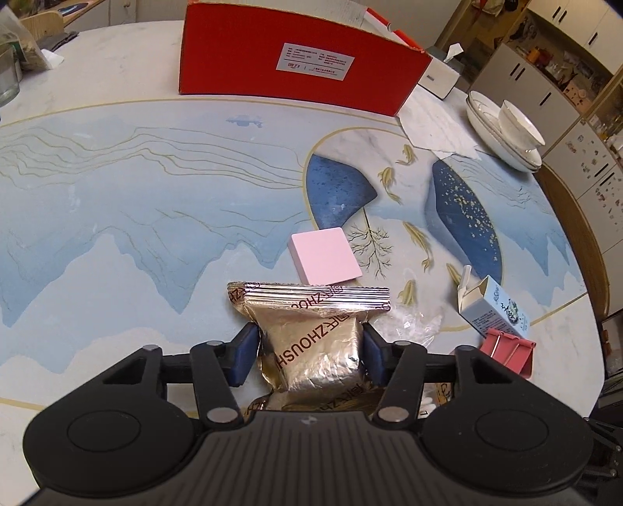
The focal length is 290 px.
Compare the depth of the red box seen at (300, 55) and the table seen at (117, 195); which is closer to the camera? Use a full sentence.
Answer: Of the red box seen at (300, 55) and the table seen at (117, 195), the lower depth value goes to the table.
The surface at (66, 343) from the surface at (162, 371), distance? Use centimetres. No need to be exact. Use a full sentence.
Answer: The segment joining the surface at (66, 343) and the surface at (162, 371) has a length of 11 cm.
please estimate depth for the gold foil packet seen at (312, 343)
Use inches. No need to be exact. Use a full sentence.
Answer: From where the picture was taken, the gold foil packet seen at (312, 343) is about 6 in away.
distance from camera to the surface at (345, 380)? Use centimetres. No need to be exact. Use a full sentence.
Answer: Seen from the camera, the surface at (345, 380) lies at a depth of 13 cm.
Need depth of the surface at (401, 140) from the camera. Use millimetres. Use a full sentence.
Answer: In this image, the depth of the surface at (401, 140) is roughly 334 mm.
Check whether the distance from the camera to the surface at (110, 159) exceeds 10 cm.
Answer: Yes.
